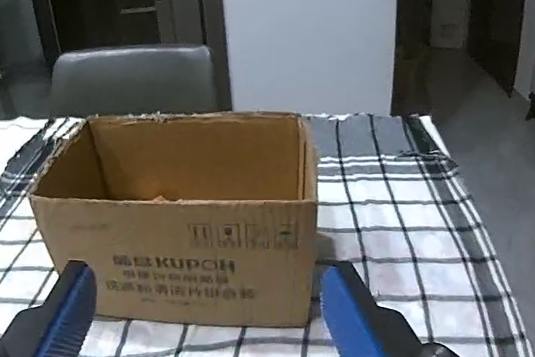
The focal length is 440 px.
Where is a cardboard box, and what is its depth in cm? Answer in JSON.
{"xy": [192, 216], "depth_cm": 31.6}
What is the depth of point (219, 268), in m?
0.342
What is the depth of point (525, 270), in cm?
118.9
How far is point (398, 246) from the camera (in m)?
0.448
